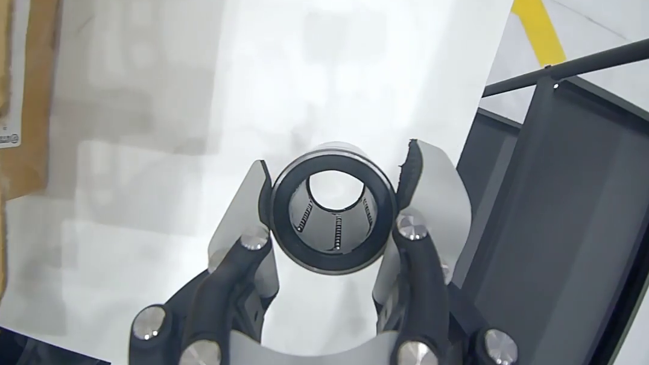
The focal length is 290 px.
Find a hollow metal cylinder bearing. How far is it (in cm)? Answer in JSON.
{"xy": [324, 241], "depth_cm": 11.9}
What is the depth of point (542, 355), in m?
0.525
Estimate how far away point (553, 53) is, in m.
0.883
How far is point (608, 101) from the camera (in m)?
0.479
